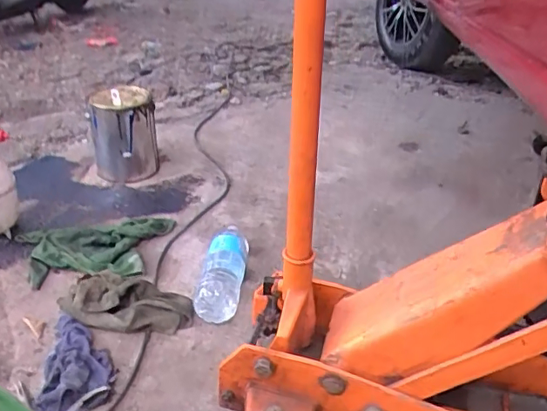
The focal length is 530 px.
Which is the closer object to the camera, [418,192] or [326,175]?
[418,192]

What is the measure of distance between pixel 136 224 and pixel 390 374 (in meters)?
0.689

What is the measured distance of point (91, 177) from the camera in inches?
54.67

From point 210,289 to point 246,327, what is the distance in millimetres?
94

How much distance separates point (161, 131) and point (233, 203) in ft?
1.559

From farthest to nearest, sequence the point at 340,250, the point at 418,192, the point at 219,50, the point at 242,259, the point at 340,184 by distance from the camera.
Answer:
the point at 219,50
the point at 340,184
the point at 418,192
the point at 340,250
the point at 242,259

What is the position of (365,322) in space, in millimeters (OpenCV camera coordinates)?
(124, 158, 713)

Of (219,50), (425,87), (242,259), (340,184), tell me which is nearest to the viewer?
(242,259)

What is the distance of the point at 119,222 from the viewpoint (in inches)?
47.30

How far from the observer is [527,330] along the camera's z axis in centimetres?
60.9

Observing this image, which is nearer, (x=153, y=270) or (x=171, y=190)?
(x=153, y=270)

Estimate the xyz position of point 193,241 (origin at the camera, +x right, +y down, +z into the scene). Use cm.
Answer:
(-17.6, 8.0, 117.1)

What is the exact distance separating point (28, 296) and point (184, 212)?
0.403 m

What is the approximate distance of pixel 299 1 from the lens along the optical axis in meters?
0.548

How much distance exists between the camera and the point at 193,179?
1.396 m

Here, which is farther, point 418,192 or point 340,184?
point 340,184

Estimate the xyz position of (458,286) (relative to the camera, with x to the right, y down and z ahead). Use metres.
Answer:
(0.220, 0.096, 0.630)

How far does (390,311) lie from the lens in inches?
27.04

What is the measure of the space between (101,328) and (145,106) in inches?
23.52

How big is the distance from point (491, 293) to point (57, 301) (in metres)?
0.749

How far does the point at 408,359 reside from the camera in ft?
2.196

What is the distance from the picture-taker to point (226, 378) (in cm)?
74.6

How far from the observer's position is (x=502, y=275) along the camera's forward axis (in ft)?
1.946
